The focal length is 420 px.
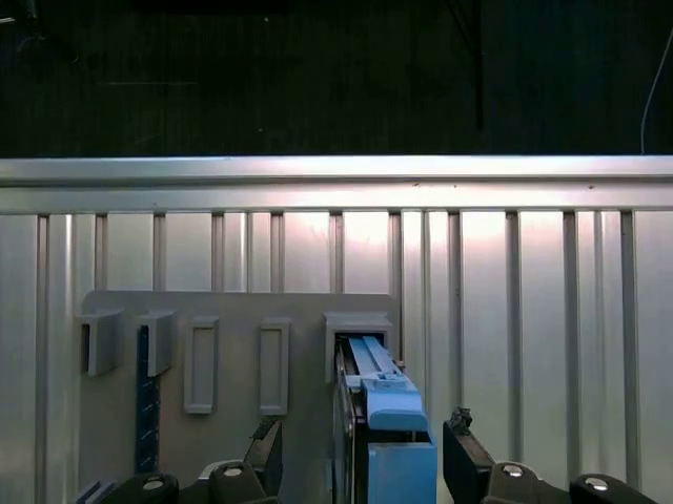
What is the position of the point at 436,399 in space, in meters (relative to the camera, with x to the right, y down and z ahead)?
(0.068, 0.095, 0.279)

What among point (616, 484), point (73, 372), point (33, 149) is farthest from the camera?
point (33, 149)

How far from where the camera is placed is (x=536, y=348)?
281 millimetres

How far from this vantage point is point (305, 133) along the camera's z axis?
3.435 ft

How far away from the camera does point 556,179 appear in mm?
282

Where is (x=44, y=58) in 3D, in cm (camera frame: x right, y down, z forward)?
(-73.8, -50.8, 104.7)

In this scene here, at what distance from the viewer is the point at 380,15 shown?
1.067 metres

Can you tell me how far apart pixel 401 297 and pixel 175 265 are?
15.3 cm

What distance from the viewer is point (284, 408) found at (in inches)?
10.24

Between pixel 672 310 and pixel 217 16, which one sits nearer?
pixel 672 310

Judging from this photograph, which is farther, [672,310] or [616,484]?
[672,310]

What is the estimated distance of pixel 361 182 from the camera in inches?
11.07

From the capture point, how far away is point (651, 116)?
1.089 metres

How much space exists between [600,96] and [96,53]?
1.310 metres

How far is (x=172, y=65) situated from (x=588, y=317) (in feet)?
3.600

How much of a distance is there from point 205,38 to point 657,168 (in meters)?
1.068

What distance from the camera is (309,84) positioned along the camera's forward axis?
1052 millimetres

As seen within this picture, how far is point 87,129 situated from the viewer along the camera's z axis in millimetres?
1045

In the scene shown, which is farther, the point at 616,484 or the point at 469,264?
the point at 469,264

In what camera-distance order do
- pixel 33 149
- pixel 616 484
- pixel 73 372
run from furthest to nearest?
pixel 33 149 → pixel 73 372 → pixel 616 484

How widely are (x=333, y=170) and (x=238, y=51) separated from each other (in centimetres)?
93.4

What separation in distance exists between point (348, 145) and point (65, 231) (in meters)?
0.844

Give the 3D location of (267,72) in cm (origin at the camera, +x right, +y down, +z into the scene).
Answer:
(-17.1, -46.9, 105.1)
